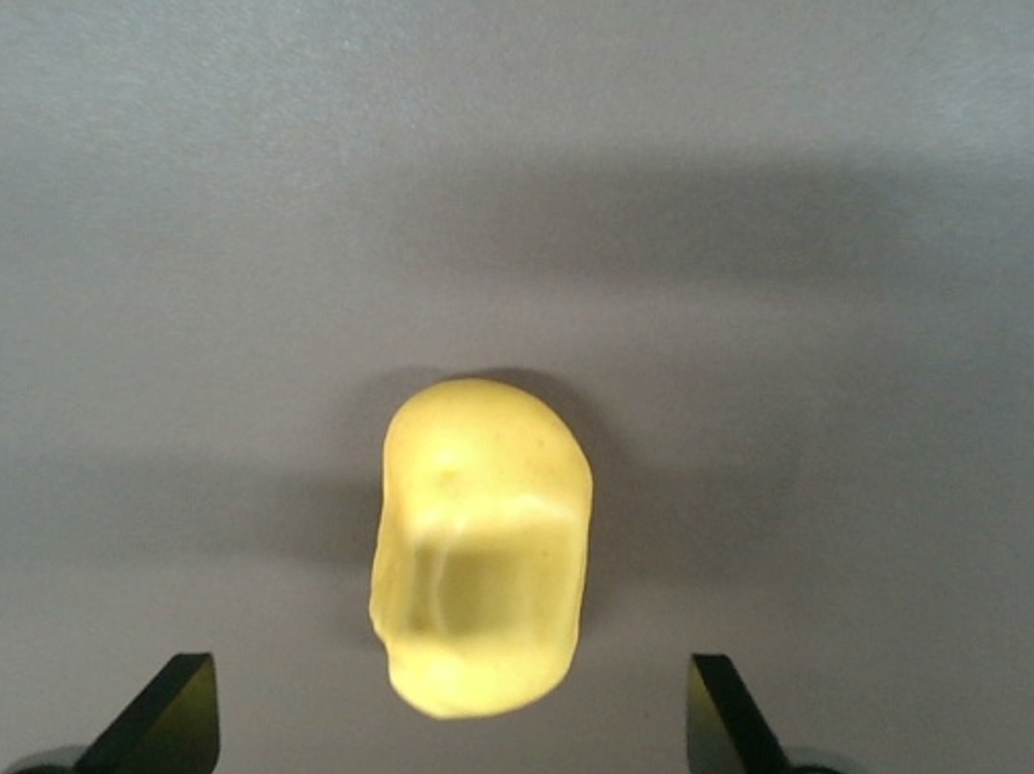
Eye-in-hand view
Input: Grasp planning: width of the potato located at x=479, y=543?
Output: roughly 4.8 cm
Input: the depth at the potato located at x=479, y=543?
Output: roughly 17.4 cm
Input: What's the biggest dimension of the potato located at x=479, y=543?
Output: roughly 7.9 cm
